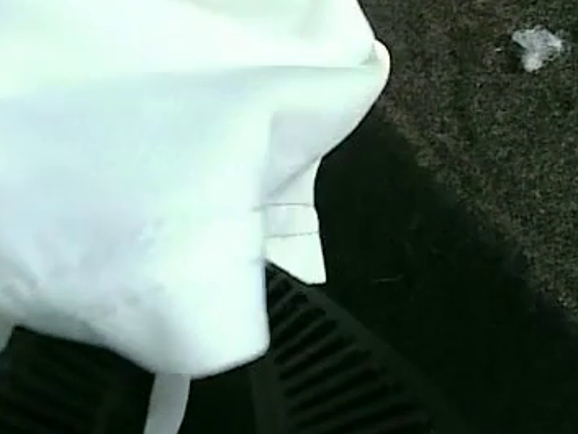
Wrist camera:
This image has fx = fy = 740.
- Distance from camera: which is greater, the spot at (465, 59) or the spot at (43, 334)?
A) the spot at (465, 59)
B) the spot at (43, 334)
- A
